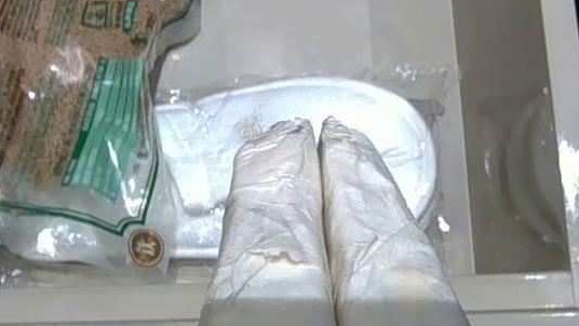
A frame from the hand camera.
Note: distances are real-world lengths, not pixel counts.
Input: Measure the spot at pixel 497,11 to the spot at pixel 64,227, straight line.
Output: ~247mm
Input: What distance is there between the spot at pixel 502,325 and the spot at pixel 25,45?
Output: ~304mm
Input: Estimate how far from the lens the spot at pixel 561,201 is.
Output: ~274mm
